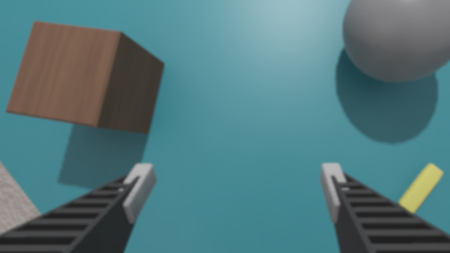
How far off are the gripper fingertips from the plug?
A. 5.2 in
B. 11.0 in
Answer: A
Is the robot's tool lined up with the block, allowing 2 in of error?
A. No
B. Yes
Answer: A
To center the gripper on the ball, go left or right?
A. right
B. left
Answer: A
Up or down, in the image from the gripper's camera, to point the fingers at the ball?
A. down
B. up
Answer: B
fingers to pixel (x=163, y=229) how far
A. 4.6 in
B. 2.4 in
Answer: A
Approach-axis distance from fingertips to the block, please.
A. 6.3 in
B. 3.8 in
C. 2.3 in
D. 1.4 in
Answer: C
